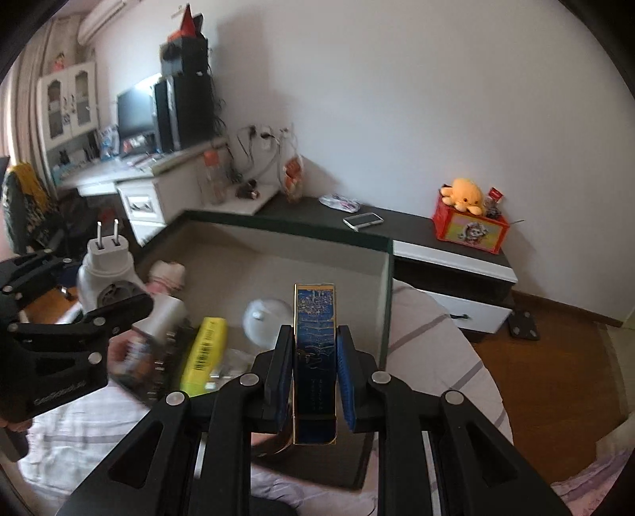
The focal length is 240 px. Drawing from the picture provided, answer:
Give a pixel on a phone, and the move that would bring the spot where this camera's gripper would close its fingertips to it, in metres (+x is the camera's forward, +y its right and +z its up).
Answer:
(363,220), offset (0.890, 0.218, 0.257)

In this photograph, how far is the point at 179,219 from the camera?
0.952 ft

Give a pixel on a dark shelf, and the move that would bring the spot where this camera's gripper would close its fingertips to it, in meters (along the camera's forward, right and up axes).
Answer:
(408, 222), offset (0.911, 0.439, 0.262)

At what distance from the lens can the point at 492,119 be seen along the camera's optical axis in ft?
2.29

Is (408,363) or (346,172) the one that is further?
(346,172)

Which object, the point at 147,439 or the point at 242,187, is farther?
the point at 242,187

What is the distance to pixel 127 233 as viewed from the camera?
1714 mm

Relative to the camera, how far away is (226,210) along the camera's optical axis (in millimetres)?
1013

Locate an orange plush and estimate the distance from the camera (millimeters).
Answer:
(465,193), 799 millimeters

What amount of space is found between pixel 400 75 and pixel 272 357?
3.731 ft

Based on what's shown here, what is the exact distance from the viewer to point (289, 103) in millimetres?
934

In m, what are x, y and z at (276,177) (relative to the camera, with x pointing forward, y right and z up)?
(1.182, -0.183, 0.483)

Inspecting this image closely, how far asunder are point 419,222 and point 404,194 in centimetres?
15.4

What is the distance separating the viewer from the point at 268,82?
2.896ft

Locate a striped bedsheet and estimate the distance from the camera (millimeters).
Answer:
(436, 337), 213 millimeters

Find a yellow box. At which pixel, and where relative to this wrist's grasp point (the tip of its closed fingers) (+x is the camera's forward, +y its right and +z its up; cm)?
[204,353], offset (5.0, -8.9, -3.0)

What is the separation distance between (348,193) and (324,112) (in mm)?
410

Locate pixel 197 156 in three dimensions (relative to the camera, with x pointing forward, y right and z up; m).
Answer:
(0.936, -0.521, 0.524)

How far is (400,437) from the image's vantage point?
50mm

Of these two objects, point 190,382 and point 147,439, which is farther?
point 190,382

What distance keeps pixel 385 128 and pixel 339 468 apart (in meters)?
1.13

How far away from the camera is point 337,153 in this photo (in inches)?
40.79
